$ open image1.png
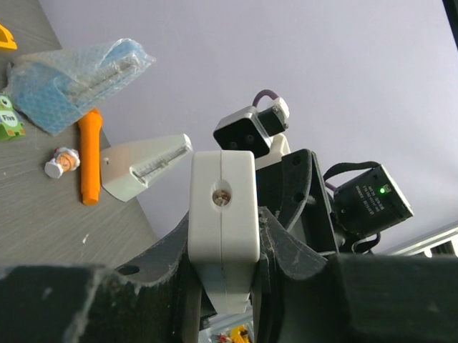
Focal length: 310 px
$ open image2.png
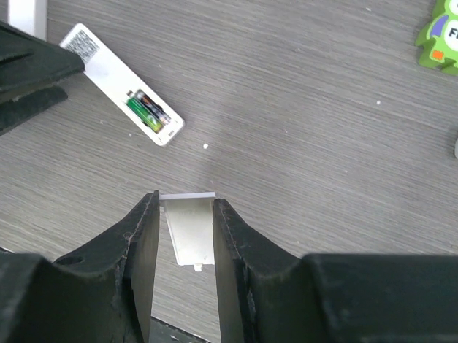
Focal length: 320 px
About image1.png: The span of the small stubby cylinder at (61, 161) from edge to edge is 58 mm.
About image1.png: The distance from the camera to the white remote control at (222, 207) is 92 mm.
